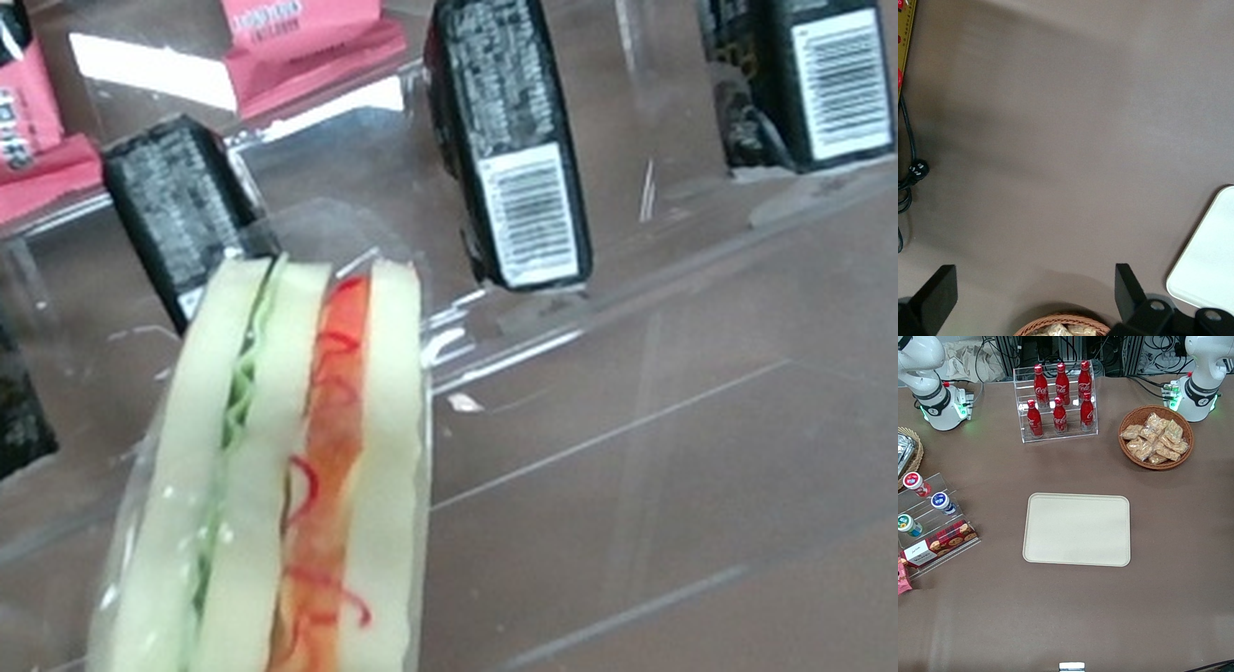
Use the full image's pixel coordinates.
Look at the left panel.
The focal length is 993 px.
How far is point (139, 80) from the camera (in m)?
0.369
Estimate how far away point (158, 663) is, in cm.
16.6
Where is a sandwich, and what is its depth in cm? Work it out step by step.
Position in the image: (270, 652)
Edges: (90, 626), (418, 646)
Apparent size = sqrt((418 - 90)**2 + (646 - 626)**2) = 329 px
Physical size ~ 5.8 cm
Depth = focal length * physical size / apparent size = 993 * 5.8 / 329 = 17.5 cm
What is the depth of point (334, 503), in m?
0.185
